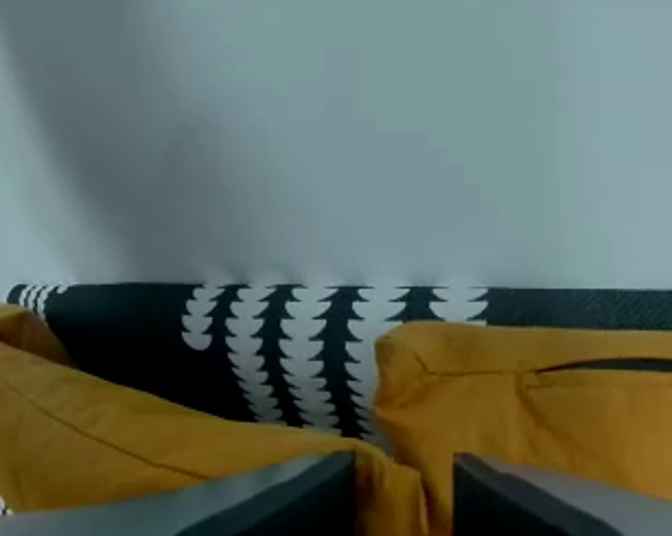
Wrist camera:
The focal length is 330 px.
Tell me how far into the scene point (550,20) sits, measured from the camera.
Point (550,20) sits about 0.128m away.
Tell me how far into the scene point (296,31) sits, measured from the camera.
Point (296,31) sits about 0.180m away.
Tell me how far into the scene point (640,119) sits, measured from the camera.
Point (640,119) sits about 0.135m away.
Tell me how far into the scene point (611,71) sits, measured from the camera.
Point (611,71) sits about 0.128m away.
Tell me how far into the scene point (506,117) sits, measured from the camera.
Point (506,117) sits about 0.170m away.
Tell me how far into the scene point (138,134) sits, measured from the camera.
Point (138,134) sits about 0.269m away.
